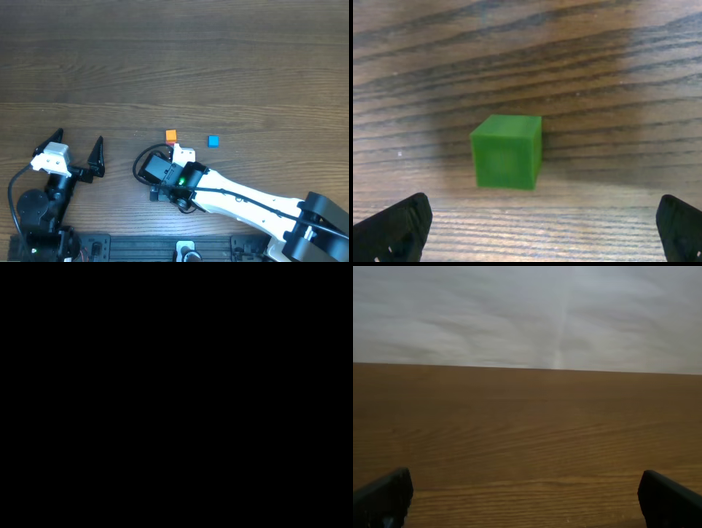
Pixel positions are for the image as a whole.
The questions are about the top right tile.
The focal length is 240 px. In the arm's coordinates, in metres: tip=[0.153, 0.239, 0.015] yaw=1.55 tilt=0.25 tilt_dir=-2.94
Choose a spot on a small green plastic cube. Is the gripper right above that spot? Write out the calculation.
Small green plastic cube: at (505, 152)
Spot straight below the gripper: (554, 167)
Gap right in the picture ≈ -0.017 m
Gap up in the picture ≈ 0.021 m
Picture right, in the arm's axes = (cos(yaw), sin(yaw)) = (cos(1.55), sin(1.55)) = (0.021, 1.000)
Picture up, in the arm's axes = (-sin(yaw), cos(yaw)) = (-1.000, 0.021)
Move = gap right · picture right + gap up · picture up = -0.017 · (0.021, 1.000) + 0.021 · (-1.000, 0.021) = (-0.021, -0.017) m
New position = tip + move = (0.153, 0.239) + (-0.021, -0.017) = (0.132, 0.222) m
Length of the move = √((-0.021)² + (-0.017)²) = 0.027 m
Lined up (within 0.02 m)? 0.027 ≥ 0.02, so no
